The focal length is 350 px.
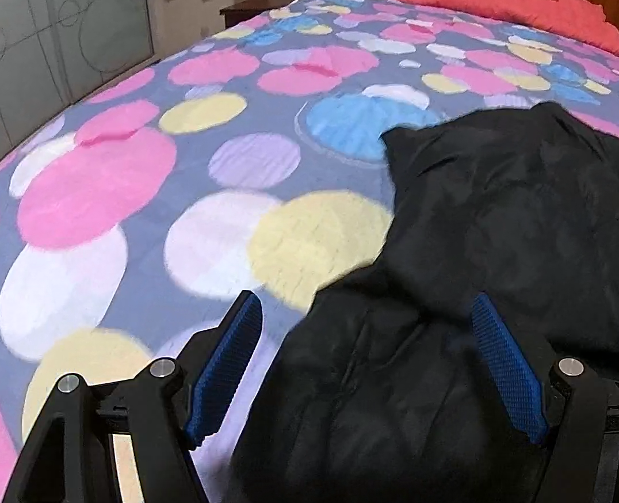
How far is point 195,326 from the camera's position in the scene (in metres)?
0.18

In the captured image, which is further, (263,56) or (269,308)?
(263,56)

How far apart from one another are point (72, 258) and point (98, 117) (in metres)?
0.25

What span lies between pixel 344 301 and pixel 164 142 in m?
0.25

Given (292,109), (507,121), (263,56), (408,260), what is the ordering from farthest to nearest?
1. (263,56)
2. (292,109)
3. (507,121)
4. (408,260)

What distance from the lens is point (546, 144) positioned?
0.22m

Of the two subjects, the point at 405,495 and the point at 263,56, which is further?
the point at 263,56

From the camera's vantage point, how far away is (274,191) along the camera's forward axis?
252 mm

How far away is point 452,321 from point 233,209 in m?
0.16

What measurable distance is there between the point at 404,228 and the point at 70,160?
331 mm

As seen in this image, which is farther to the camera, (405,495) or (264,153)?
(264,153)

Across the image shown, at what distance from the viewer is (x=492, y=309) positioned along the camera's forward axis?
96mm

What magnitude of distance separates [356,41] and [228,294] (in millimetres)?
545

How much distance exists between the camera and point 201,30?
5.802ft

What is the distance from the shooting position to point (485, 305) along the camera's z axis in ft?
0.33

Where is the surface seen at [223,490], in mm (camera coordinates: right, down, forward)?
(-42, 104, 125)

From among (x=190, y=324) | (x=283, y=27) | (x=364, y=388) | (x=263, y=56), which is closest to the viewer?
(x=364, y=388)

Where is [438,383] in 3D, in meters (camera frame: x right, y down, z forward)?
(0.049, 0.054, 0.128)

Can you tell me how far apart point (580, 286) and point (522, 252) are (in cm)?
3.5

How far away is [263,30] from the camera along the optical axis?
61.2cm

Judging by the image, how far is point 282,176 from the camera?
264mm

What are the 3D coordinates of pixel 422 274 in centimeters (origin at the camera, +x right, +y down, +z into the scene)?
(5.0, 1.1, 15.1)

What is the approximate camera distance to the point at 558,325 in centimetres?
12.4
